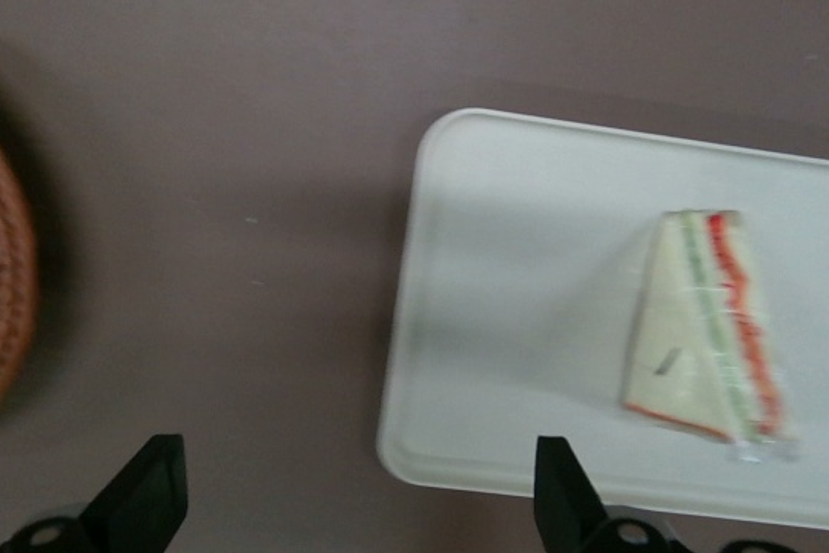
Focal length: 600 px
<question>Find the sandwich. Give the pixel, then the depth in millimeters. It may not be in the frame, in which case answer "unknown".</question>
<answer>(703, 331), 341 mm</answer>
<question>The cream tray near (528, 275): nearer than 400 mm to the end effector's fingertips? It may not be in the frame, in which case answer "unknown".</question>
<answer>Yep.</answer>
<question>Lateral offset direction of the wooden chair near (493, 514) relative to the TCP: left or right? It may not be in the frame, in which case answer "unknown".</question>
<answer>unknown</answer>
